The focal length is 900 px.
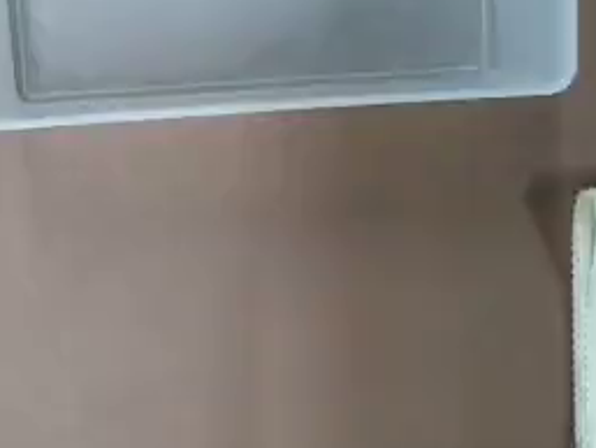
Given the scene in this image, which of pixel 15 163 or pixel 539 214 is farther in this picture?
pixel 539 214

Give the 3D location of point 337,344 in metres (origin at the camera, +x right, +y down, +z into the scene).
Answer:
(0.024, 0.078, 0.591)

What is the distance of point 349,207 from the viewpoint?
0.58m

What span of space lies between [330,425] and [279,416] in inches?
1.35

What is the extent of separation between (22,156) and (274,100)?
175mm

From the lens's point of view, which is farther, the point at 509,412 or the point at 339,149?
the point at 509,412

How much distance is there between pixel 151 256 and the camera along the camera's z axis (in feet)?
1.87

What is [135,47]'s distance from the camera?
1.810 ft

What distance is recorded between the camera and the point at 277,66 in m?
0.56

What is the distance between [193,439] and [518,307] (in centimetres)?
22.9

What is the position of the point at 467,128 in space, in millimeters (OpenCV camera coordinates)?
(105, -60, 579)

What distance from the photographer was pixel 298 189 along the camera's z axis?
573mm

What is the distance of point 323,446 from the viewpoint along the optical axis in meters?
0.60

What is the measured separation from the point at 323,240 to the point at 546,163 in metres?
0.15

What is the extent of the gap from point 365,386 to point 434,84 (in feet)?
0.66

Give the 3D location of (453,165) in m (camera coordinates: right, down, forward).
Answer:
(0.097, -0.037, 0.582)

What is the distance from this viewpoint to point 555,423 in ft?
2.01

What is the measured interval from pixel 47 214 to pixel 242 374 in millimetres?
163

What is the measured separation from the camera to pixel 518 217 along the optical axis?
0.59 meters

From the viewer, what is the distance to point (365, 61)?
0.57m

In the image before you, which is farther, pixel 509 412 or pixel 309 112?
pixel 509 412
